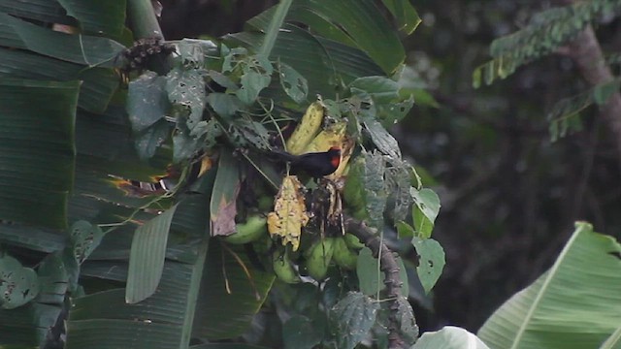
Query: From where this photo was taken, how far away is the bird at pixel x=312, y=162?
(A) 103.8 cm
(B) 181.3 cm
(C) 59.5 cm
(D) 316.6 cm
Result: (D)
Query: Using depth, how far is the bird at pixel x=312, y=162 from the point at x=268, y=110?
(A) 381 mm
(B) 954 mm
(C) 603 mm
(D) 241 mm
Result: (D)
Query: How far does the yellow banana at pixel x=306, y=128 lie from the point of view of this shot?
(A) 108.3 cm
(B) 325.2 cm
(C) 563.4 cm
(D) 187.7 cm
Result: (B)
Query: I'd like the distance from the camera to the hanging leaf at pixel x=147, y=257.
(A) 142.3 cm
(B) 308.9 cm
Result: (B)
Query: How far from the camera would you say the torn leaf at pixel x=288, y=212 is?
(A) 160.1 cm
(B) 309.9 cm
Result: (B)
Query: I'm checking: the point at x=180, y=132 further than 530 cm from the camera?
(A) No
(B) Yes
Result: (A)
